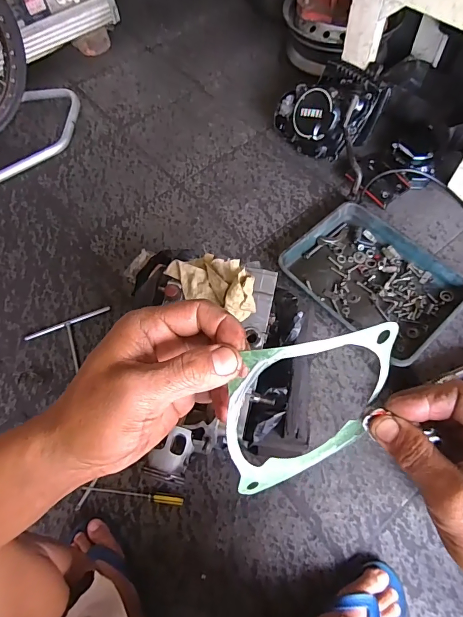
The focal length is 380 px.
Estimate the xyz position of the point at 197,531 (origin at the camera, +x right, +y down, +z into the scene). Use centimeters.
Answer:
(-5.9, 38.9, 66.6)

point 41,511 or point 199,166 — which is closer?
point 41,511

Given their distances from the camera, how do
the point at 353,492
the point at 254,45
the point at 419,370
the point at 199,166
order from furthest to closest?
the point at 254,45
the point at 199,166
the point at 419,370
the point at 353,492

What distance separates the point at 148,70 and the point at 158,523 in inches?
51.83

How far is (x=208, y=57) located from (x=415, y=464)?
1.419m

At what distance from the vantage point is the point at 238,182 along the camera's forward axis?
1.026 metres

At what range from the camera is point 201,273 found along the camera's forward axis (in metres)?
0.541

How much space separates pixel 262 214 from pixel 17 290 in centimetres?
62.8

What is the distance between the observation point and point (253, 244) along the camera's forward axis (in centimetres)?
93.7

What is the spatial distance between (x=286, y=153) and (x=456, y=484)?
3.307 feet

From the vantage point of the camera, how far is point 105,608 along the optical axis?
377 mm

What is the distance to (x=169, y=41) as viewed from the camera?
1351 mm

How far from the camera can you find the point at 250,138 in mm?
1096

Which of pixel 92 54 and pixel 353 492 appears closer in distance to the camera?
pixel 353 492

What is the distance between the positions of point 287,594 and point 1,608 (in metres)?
0.482

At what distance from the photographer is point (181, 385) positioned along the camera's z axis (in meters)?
0.202

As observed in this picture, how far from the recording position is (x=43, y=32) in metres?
1.189

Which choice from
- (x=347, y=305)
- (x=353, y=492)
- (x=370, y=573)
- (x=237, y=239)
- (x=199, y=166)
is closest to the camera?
(x=370, y=573)

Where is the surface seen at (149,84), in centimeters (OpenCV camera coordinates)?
(-26.7, -72.4, 123.3)

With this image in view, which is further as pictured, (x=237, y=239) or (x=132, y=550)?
(x=237, y=239)

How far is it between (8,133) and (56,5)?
0.436m

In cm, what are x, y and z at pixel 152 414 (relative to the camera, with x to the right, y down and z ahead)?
(-4.1, 5.5, 19.9)

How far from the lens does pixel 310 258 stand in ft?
2.949
